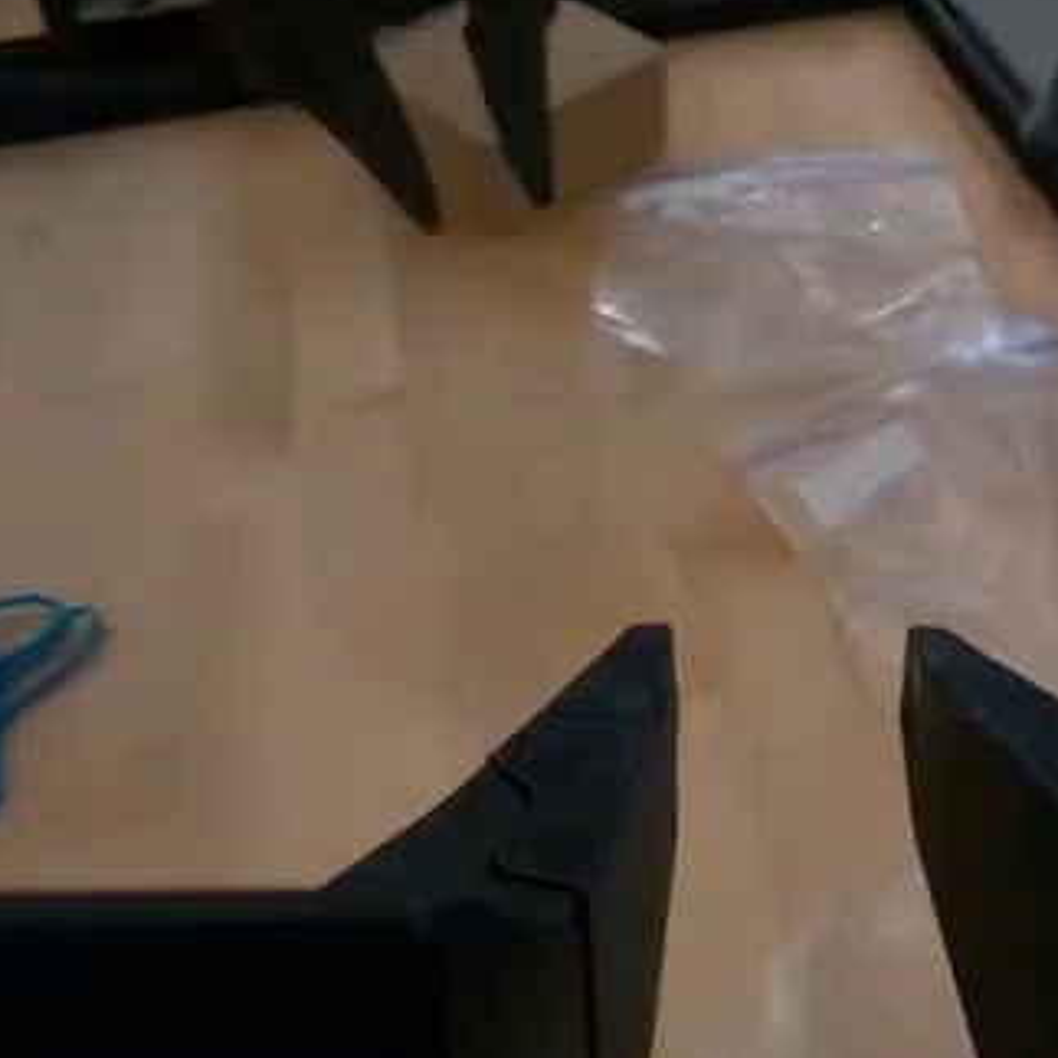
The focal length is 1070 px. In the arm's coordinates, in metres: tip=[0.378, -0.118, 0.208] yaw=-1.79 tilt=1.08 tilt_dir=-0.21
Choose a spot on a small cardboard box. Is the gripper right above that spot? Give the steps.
Small cardboard box: at (607, 63)
Spot straight below the gripper: below the image
Gap right in the image: about -0.046 m
Gap up in the image: about 0.401 m
Image right, in the arm's axes = (cos(yaw), sin(yaw)) = (cos(-1.79), sin(-1.79)) = (-0.217, -0.976)
Image up, in the arm's axes = (-sin(yaw), cos(yaw)) = (0.976, -0.217)
Move = gap right * image right + gap up * image up = -0.046 * (-0.217, -0.976) + 0.401 * (0.976, -0.217) = (0.401, -0.042) m
Goal = tip + move = (0.378, -0.118) + (0.401, -0.042) = (0.779, -0.160) m
Length of the move = sqrt(0.401^2 + (-0.042)^2) = 0.403 m
Lined up (within 0.02 m)? 0.403 >= 0.02, so no
